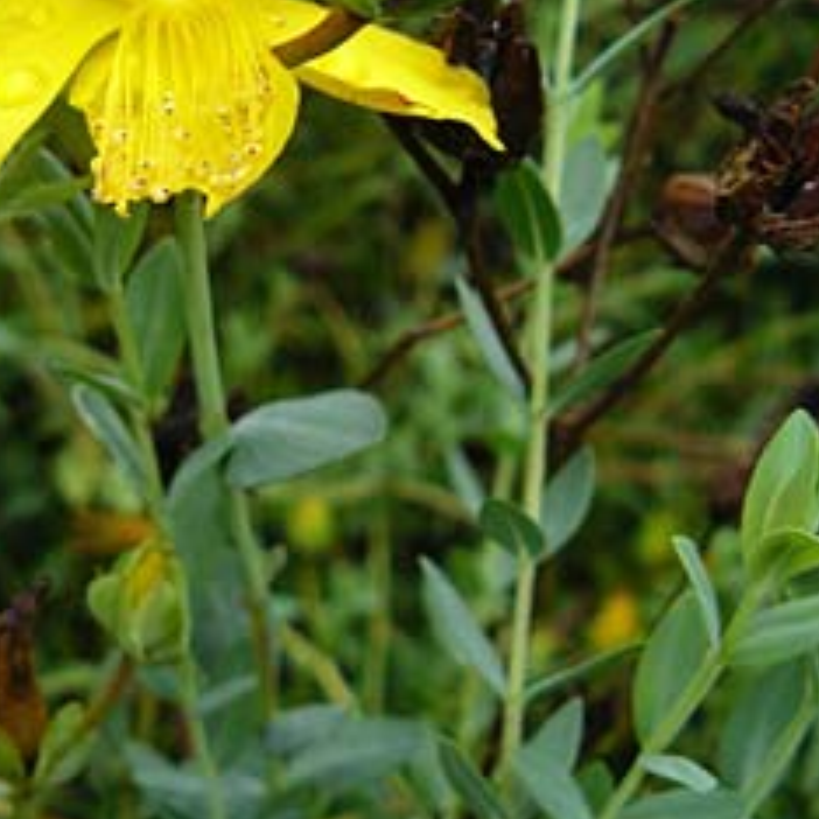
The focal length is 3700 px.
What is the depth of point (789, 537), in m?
0.214
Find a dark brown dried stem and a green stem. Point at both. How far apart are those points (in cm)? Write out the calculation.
Dark brown dried stem: pixel (624, 187), depth ≈ 24.9 cm
Green stem: pixel (218, 425), depth ≈ 23.1 cm
Difference in the image plane ≈ 3.1 cm
Depth difference = 24.9 − 23.1 = 1.8 cm
Total distance = √(difference in the image plane² + depth difference²) = √(3.1² + 1.8²) = 3.6 cm
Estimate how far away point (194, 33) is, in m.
0.229
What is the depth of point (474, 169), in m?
0.224
